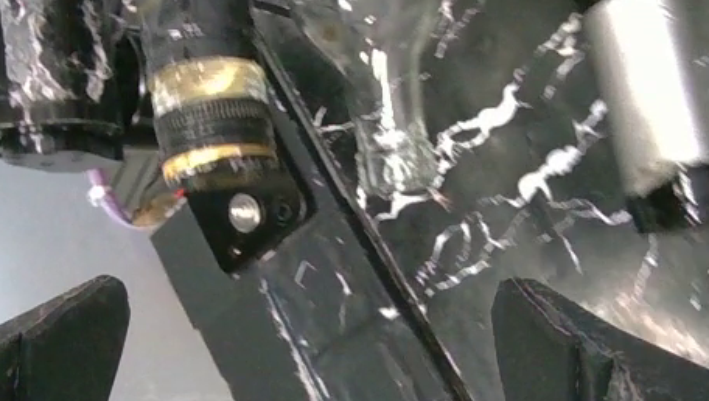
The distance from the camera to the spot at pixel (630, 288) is 26.2 cm.
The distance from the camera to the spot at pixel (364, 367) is 32.9 cm.
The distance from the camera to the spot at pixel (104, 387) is 13.6 cm.
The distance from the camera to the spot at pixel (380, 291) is 32.3 cm.
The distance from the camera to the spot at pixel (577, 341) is 10.2 cm.
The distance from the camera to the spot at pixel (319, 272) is 34.2 cm.
